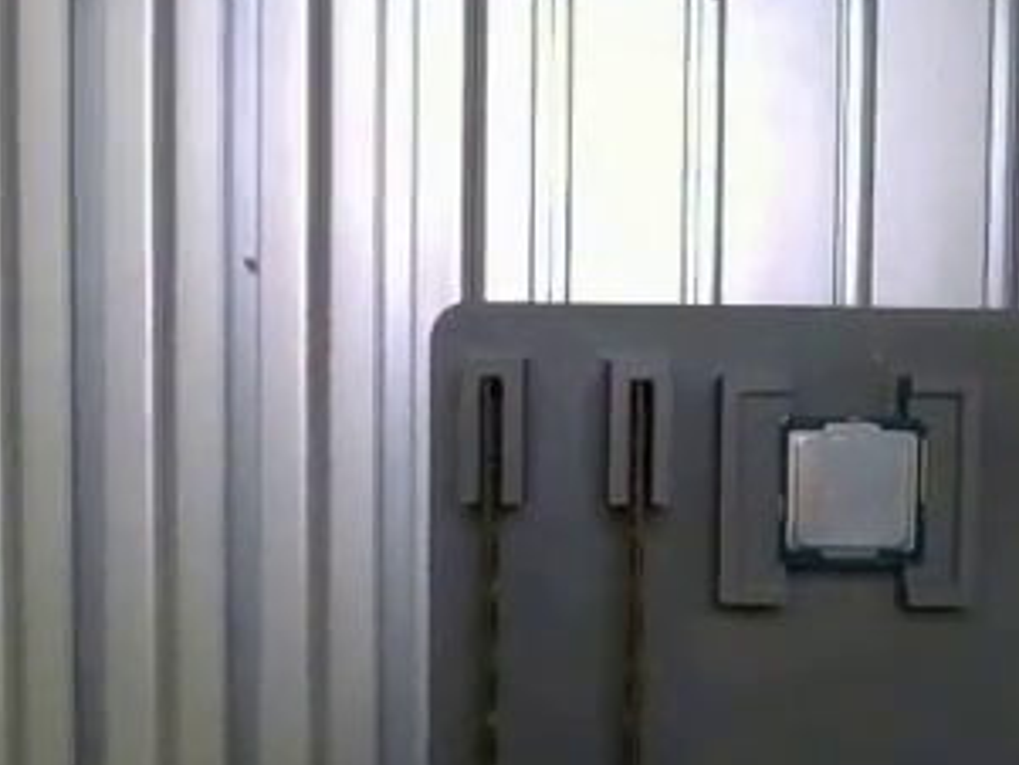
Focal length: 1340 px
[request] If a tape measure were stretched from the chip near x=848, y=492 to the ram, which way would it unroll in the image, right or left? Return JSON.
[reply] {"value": "left"}
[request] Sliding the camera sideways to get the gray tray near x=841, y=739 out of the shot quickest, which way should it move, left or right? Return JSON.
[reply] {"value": "left"}
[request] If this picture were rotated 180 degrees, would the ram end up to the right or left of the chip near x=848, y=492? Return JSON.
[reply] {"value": "right"}
